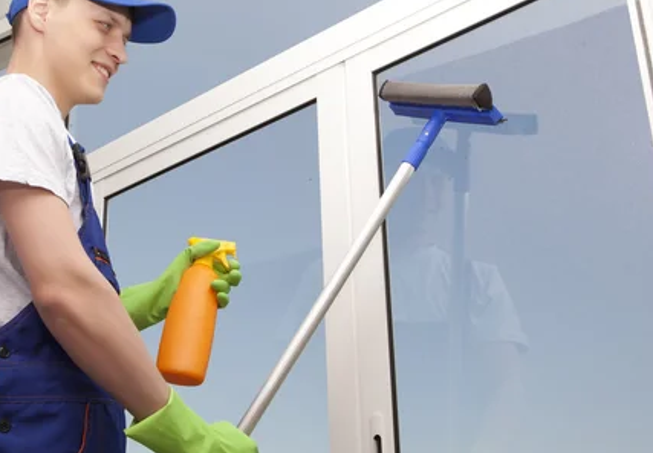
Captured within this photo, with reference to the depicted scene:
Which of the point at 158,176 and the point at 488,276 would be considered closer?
the point at 488,276

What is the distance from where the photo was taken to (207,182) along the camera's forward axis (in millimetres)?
1888

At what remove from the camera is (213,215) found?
1900 mm

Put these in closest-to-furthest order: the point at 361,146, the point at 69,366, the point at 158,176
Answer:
the point at 69,366 → the point at 361,146 → the point at 158,176

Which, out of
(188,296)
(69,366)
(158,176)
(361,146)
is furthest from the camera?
(158,176)

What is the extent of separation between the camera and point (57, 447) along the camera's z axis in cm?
95

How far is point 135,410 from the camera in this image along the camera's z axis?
962 millimetres

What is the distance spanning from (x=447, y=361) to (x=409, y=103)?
0.46 metres

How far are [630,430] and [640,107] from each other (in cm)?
47

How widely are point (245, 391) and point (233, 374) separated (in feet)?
0.19

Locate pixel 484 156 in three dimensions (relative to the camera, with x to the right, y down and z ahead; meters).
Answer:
(0.28, -0.12, 1.37)

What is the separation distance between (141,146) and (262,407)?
98 centimetres

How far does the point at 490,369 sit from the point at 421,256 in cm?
25

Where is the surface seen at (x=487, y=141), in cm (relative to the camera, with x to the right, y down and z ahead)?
(29, -15, 137)

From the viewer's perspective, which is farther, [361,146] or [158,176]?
[158,176]

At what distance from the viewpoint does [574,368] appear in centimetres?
117

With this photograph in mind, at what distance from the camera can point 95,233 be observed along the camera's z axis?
1107 millimetres

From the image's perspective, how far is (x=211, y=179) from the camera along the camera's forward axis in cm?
188

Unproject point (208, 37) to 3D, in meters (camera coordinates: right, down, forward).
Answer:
(-0.33, -0.53, 2.11)

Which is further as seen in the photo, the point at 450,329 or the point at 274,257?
the point at 274,257

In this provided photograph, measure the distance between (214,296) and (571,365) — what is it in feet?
1.87

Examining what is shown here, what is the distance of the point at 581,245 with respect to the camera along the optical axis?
1191 millimetres

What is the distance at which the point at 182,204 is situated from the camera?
195 centimetres
